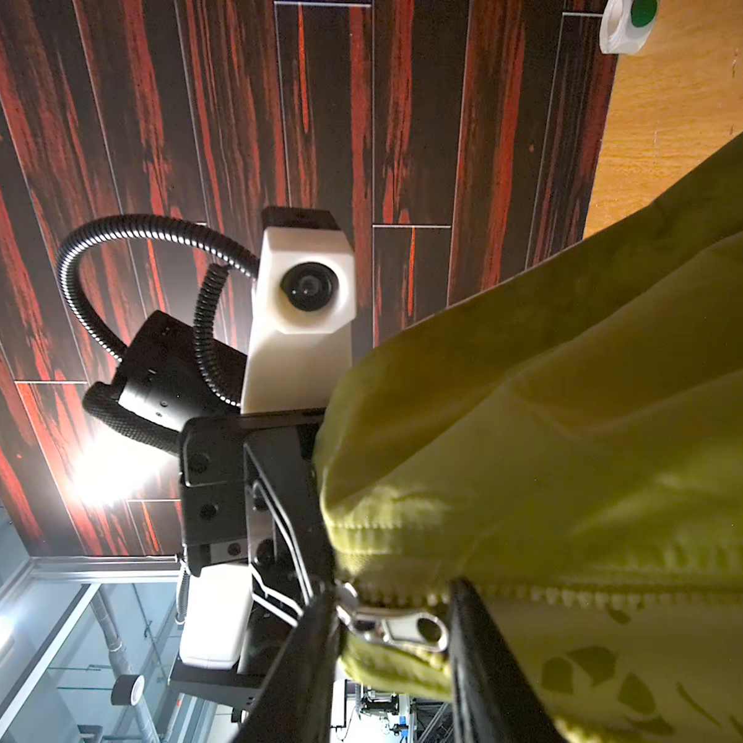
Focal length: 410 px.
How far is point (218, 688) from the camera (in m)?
0.31
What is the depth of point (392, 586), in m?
0.10
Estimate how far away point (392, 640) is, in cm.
9.9
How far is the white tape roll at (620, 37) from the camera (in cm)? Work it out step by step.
Real size ≈ 5.0 cm
Edges: (600, 26), (652, 26)
Size in the image = 652 - 600 = 52 px
Depth = focal length · real size / size in the image = 410 · 5.0 / 52 = 39.4 cm
